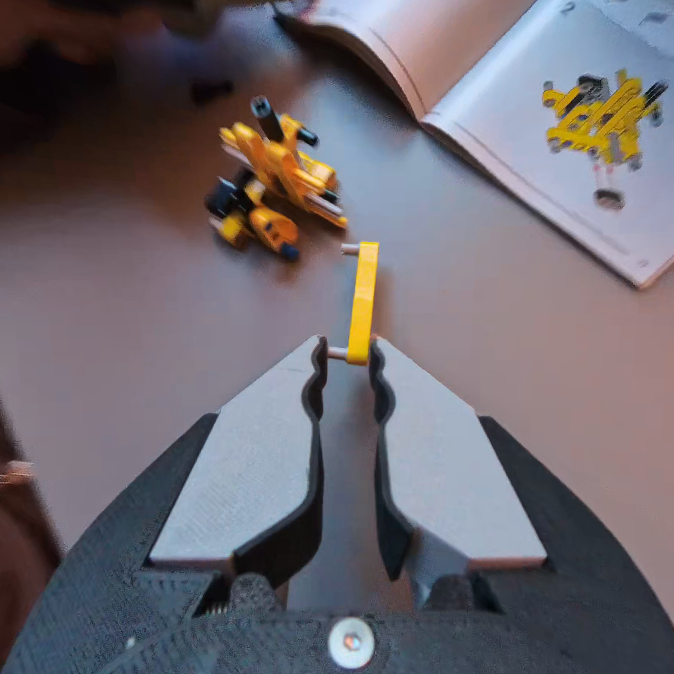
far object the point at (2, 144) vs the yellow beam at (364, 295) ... the point at (2, 144)
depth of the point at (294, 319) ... 18.5 cm
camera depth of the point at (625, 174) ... 15.8 cm
